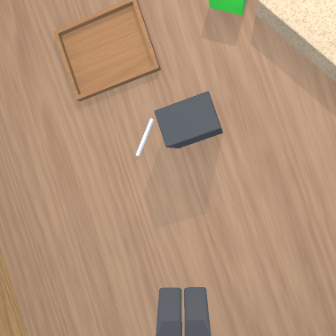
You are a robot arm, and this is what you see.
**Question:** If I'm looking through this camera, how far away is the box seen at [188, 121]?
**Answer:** approximately 35.3 centimetres

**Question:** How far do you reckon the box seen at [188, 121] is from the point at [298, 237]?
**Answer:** approximately 21.2 centimetres

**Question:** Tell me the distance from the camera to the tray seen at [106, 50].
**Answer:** approximately 45.3 centimetres

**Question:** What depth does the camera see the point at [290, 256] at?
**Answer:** approximately 42.0 centimetres

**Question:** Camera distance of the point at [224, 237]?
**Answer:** approximately 43.5 centimetres

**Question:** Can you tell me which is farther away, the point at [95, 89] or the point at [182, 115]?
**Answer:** the point at [95, 89]

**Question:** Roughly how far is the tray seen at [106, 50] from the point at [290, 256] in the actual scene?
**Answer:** approximately 36.9 centimetres

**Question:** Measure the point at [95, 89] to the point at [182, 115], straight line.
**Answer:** approximately 15.5 centimetres

